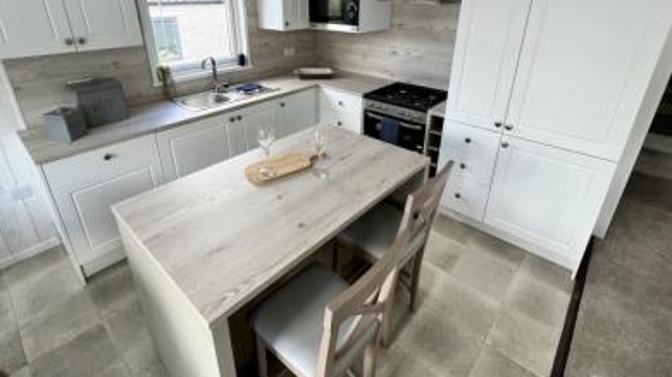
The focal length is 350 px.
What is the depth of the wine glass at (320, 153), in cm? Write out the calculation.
Edge pixels: (318, 128), (321, 179)
Physical span ~ 27.6 cm
Span in pixels = sqrt((321 - 318)**2 + (179 - 128)**2) = 51 px
Depth = focal length * physical span / span in pixels = 350 * 27.6 / 51 = 189.4 cm
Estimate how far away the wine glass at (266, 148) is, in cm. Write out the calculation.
Edge pixels: (266, 128), (266, 176)
Physical span ~ 25.3 cm
Span in pixels = 176 - 128 = 48 px
Depth = focal length * physical span / span in pixels = 350 * 25.3 / 48 = 184.5 cm
